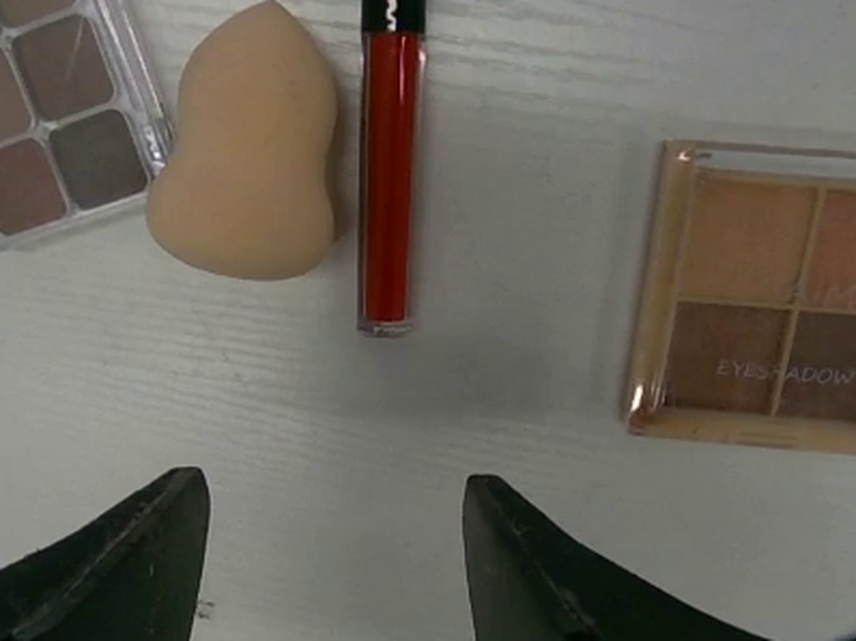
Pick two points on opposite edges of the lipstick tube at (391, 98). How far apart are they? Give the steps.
True size ≈ 1.2 cm
Edges: (361, 97), (419, 99)
Apparent size = √((419 − 361)² + (99 − 97)²) = 58 px
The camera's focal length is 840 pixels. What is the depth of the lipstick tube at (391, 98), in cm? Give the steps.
Distance from the camera = focal length × true size ÷ apparent size = 840 × 1.2 ÷ 58 = 17.4 cm
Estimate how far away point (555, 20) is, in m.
0.178
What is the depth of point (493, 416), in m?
0.206
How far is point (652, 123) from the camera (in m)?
0.183
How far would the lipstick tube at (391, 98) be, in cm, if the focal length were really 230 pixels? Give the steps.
Distance from the camera = focal length × true size ÷ apparent size = 230 × 1.2 ÷ 58 = 4.8 cm
